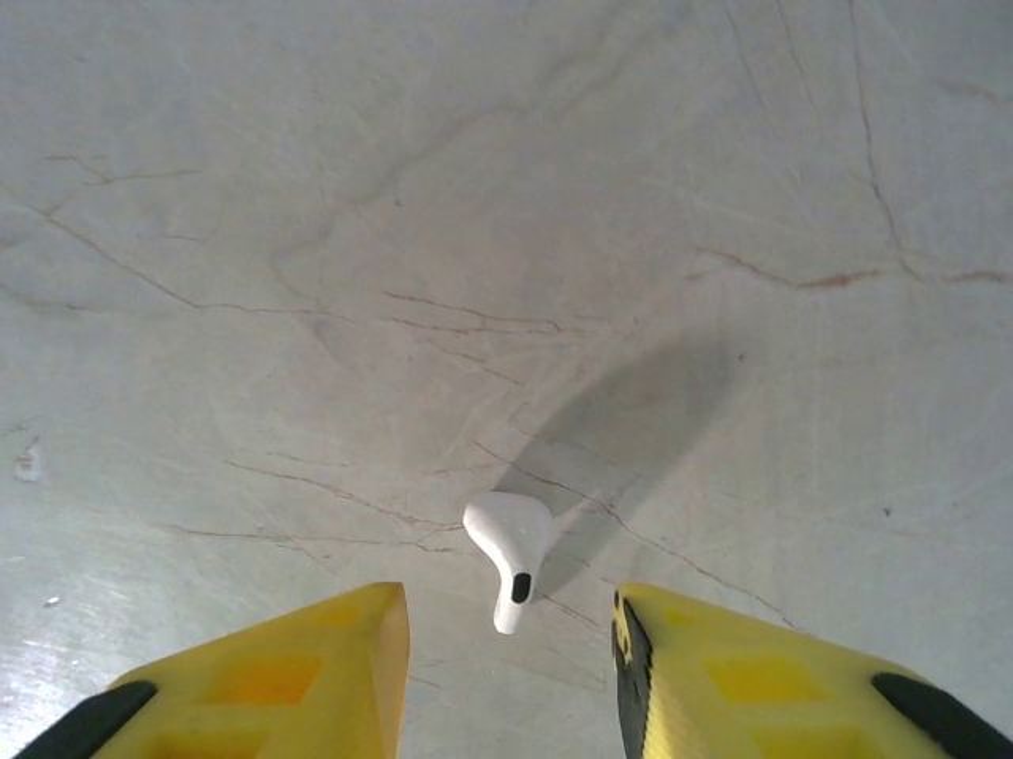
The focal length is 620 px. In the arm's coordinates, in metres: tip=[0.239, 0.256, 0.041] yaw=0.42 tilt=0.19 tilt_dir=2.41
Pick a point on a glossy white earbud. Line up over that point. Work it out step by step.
Glossy white earbud: at (508, 525)
Where the gripper would land: (519, 524)
Error right in the image ≈ -0.003 m
Error up in the image ≈ -0.001 m
Image right, in the arm's axes = (cos(yaw), sin(yaw)) = (cos(0.42), sin(0.42)) = (0.913, 0.408)
Image up, in the arm's axes = (-sin(yaw), cos(yaw)) = (-0.408, 0.913)
Move = error right × image right + error up × image up = -0.003 × (0.913, 0.408) + (-0.001) × (-0.408, 0.913) = (-0.002, -0.002) m
Goal = tip + move = (0.239, 0.256) + (-0.002, -0.002) = (0.237, 0.254) m
Distance to move = √((-0.002)² + (-0.002)²) = 0.003 m
Lined up to begin with (within 0.02 m)? 0.003 < 0.02, so yes
